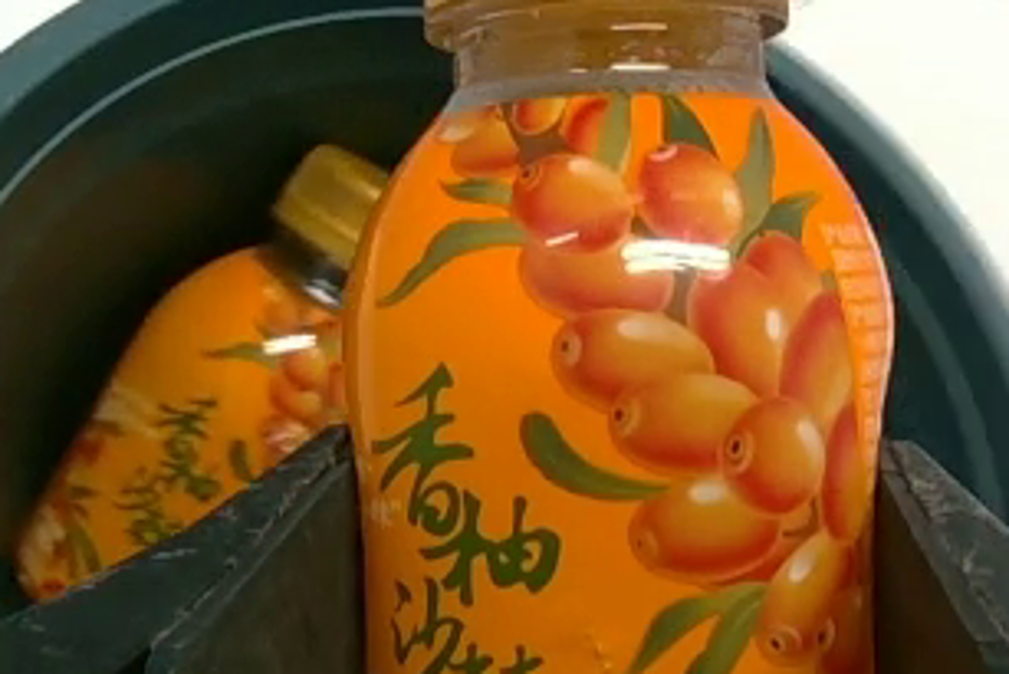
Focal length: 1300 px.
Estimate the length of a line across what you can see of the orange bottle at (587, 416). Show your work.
Physical size ~ 5.0 cm
Endpoints: (360, 418), (879, 415)
Size in the image = sqrt((879 - 360)**2 + (418 - 415)**2) = 519 px
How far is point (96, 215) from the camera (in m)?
0.251
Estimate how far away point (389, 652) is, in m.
0.121
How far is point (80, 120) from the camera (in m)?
0.231
